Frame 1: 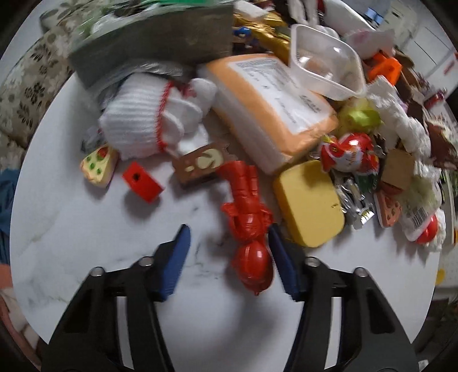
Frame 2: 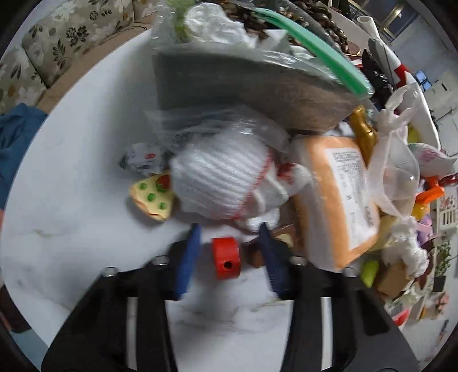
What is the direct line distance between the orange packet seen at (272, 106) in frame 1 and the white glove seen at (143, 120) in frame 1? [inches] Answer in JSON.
{"answer_in": 3.6}
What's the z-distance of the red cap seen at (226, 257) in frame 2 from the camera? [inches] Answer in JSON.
{"answer_in": 4.1}
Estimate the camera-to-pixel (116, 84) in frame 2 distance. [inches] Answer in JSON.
{"answer_in": 5.9}
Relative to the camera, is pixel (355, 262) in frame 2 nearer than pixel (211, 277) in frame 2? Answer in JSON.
{"answer": false}
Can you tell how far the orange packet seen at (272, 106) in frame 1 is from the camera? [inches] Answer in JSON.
{"answer_in": 4.4}
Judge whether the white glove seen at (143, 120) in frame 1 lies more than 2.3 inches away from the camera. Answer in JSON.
{"answer": true}
